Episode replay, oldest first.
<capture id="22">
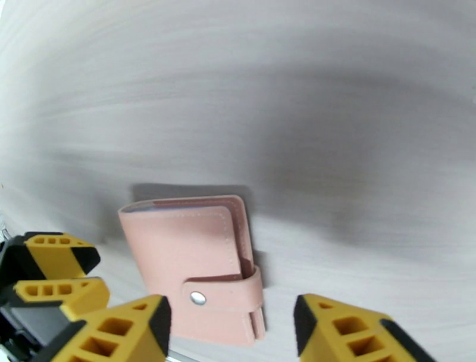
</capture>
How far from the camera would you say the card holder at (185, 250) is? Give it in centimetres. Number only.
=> 12.8
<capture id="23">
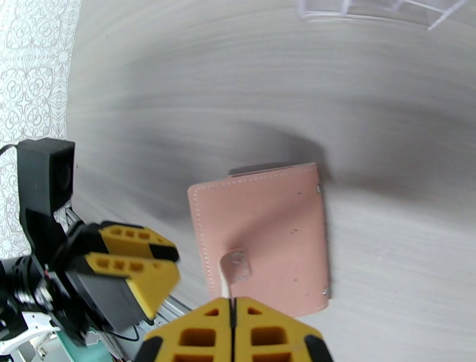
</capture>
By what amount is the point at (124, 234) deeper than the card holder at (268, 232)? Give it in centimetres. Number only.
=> 4.2
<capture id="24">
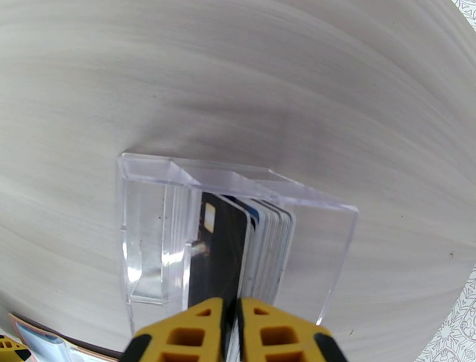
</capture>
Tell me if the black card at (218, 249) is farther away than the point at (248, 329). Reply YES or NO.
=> YES
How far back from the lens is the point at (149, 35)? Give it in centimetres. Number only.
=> 12.2
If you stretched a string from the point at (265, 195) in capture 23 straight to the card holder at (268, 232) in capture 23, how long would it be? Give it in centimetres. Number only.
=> 2.1
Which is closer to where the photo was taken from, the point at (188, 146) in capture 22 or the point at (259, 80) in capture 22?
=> point at (259, 80) in capture 22
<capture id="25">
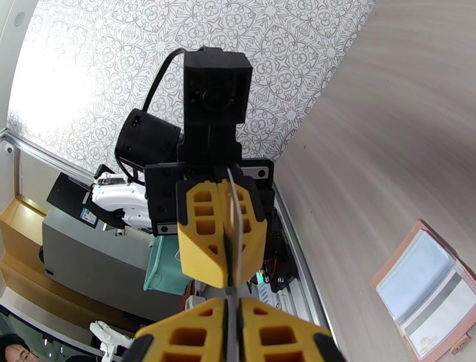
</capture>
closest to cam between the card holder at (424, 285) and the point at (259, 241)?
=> point at (259, 241)
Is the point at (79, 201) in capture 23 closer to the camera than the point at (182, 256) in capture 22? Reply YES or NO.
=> NO
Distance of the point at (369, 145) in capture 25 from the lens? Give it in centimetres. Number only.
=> 38.0
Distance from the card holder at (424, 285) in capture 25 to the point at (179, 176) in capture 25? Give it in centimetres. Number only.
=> 27.2
